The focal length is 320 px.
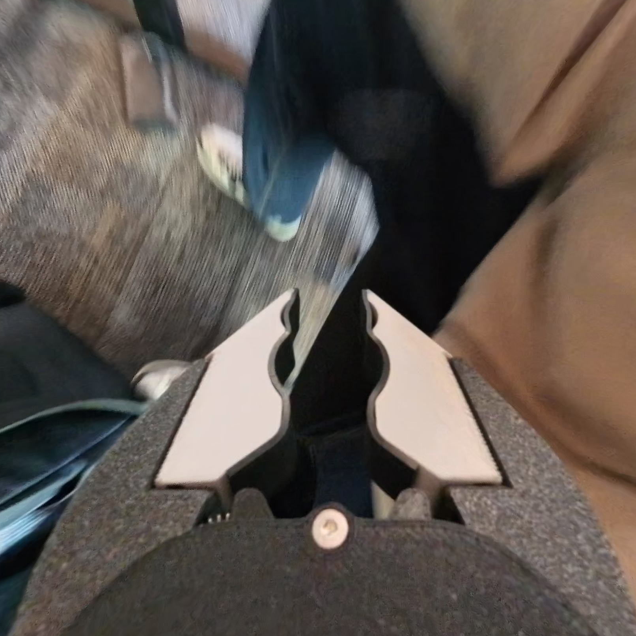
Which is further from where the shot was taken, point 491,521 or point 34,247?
point 34,247

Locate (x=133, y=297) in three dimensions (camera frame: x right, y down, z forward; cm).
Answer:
(-40.9, -4.5, 73.6)

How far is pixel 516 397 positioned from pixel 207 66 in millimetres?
1029

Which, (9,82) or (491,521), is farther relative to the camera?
(9,82)

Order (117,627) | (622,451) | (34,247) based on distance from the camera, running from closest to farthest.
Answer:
(117,627)
(622,451)
(34,247)

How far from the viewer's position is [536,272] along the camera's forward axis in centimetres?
17.6

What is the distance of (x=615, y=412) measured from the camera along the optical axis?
0.134 metres

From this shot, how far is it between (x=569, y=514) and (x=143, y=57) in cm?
109.6

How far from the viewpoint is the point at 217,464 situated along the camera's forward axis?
0.066 meters

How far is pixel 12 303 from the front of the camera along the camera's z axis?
636 mm

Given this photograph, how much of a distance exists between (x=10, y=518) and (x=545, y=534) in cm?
64.4

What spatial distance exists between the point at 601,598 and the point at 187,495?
0.227 ft

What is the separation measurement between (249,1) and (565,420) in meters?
1.208

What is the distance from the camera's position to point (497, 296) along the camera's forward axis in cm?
19.4

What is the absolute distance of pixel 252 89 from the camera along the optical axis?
1.861 ft

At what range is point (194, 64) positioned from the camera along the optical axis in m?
0.836

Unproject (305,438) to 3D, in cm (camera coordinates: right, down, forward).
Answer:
(-0.9, 10.3, 27.0)

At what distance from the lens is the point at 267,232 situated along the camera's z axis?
0.815 metres

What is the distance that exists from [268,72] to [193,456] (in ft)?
1.869

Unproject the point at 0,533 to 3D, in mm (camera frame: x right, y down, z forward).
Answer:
(-427, 293, 450)

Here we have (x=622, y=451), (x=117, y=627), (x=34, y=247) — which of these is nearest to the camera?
(x=117, y=627)

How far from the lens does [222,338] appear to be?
75.9 cm

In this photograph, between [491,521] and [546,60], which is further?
[546,60]
